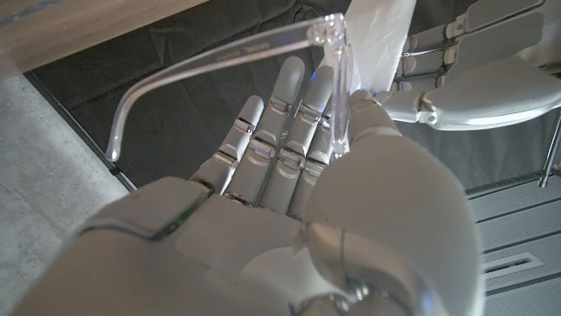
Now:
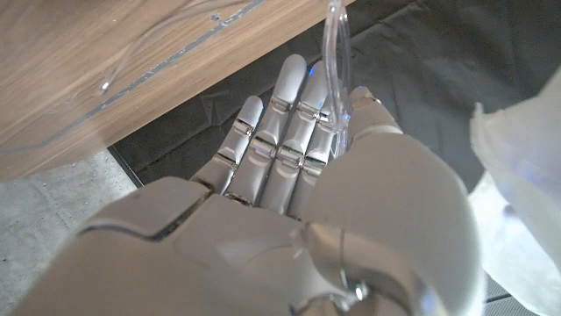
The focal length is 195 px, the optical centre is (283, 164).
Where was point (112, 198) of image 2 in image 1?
[38, 137]
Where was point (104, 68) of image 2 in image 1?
out of view
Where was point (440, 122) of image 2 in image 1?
hidden
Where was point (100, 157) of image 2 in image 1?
[13, 84]
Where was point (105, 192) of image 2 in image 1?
[27, 128]
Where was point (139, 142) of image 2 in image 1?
[70, 73]
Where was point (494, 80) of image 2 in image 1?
hidden
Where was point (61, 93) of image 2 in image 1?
out of view
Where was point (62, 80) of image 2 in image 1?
out of view
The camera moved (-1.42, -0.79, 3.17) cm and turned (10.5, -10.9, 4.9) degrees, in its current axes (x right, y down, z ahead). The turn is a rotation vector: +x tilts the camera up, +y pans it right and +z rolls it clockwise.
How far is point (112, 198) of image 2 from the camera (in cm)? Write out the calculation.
In image 1: (38, 137)
Lens distortion: small
Without the rotation = (38, 137) rotated by (-10.5, 10.9, -4.9) degrees = (116, 190)
Shift in y = 190 - 198 = -8 px, too small to triangulate
Estimated depth: about 65.3 cm
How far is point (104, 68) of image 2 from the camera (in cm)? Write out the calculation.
In image 1: out of view, so can't triangulate
Estimated depth: about 24.8 cm
